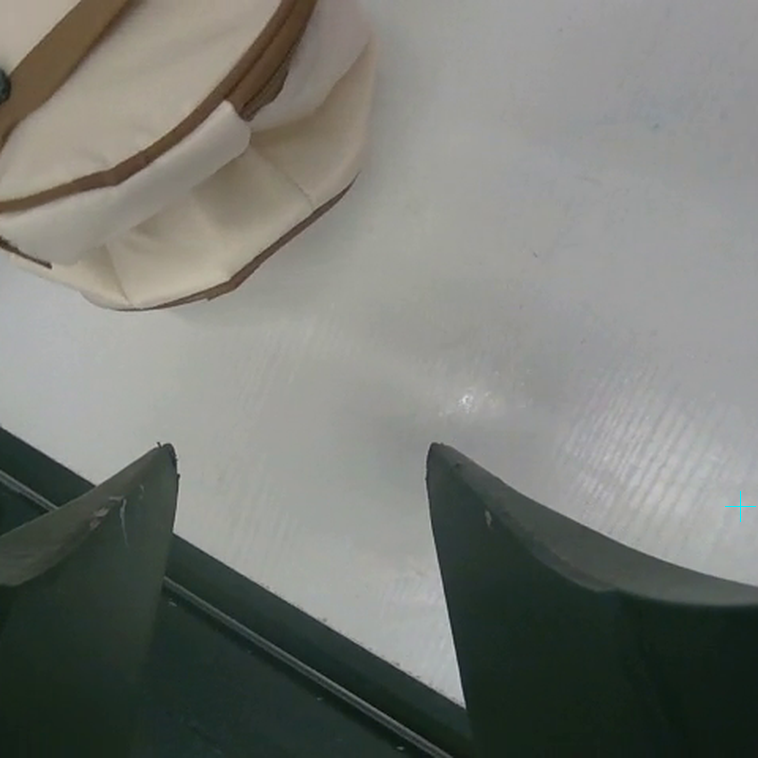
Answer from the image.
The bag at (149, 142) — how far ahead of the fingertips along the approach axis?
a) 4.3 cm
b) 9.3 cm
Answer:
b)
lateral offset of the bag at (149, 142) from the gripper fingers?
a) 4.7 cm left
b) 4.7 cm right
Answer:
a)
